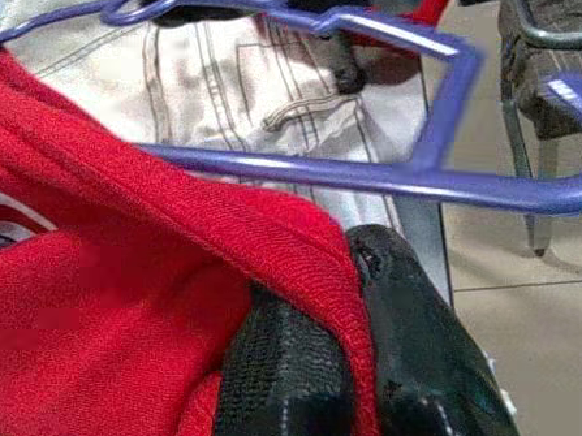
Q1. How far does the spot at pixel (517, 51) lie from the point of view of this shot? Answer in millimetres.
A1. about 793 millimetres

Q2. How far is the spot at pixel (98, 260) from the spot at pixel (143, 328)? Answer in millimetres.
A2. about 21 millimetres

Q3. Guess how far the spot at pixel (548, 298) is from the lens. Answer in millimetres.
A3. about 930 millimetres

